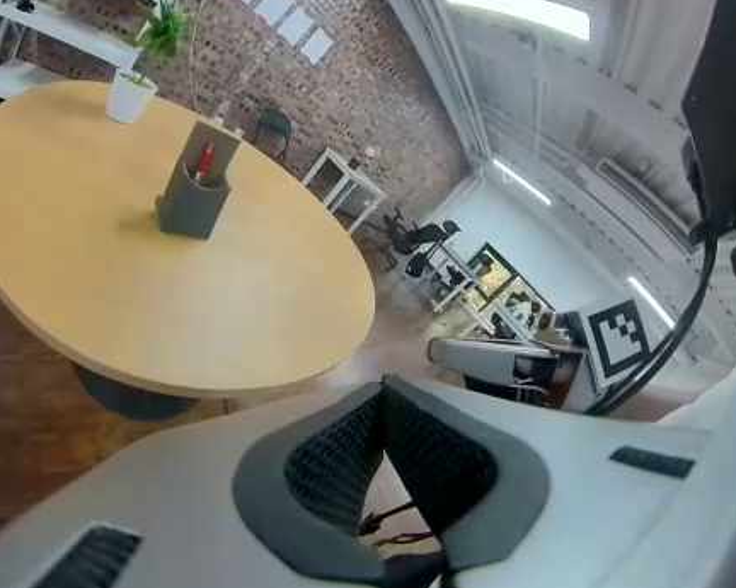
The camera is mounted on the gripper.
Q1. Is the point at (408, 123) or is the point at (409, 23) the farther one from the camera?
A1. The point at (408, 123), it's more distant.

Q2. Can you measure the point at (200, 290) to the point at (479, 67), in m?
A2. About 3.62 metres.

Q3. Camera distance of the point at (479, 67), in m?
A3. The depth is 2.20 metres.

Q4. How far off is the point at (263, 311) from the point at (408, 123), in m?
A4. Somewhere around 3.54 metres.

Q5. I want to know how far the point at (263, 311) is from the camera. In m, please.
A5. About 0.37 metres.

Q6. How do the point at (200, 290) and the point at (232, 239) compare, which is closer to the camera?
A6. The point at (200, 290) is nearer.

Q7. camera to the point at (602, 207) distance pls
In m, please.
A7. About 2.37 metres.

